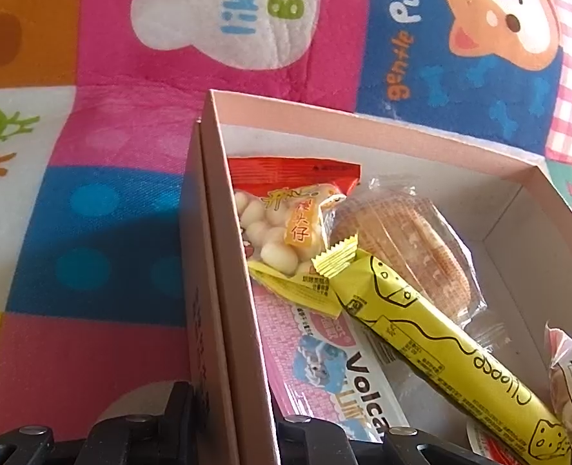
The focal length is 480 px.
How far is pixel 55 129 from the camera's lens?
0.26 m

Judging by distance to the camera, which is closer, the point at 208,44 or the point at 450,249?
the point at 450,249

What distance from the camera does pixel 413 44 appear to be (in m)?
0.34

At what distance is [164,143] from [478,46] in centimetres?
26.3

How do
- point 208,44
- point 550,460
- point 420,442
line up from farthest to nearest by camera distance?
point 208,44, point 550,460, point 420,442

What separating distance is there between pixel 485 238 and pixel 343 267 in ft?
0.47

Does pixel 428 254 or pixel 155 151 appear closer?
pixel 428 254

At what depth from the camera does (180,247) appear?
8.24 inches

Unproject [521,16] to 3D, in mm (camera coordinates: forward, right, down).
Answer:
(358, 209, -190)

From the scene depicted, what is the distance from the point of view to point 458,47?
1.147ft

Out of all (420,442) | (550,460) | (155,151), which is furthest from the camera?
(155,151)

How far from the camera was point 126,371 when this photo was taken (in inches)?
6.32

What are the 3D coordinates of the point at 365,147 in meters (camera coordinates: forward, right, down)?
(0.222, 0.037, -0.040)

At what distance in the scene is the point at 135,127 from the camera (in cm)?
27.0

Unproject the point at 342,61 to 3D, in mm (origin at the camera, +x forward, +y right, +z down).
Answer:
(333, 43, -122)

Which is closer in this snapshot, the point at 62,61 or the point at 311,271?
the point at 311,271

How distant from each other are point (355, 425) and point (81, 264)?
12.5cm

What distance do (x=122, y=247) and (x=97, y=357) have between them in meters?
0.06

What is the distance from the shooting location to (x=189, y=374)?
0.17 metres

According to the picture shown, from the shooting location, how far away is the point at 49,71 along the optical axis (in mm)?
282

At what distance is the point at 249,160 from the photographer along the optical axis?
20.3 cm

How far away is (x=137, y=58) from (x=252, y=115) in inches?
5.72

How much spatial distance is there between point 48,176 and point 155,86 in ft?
0.36
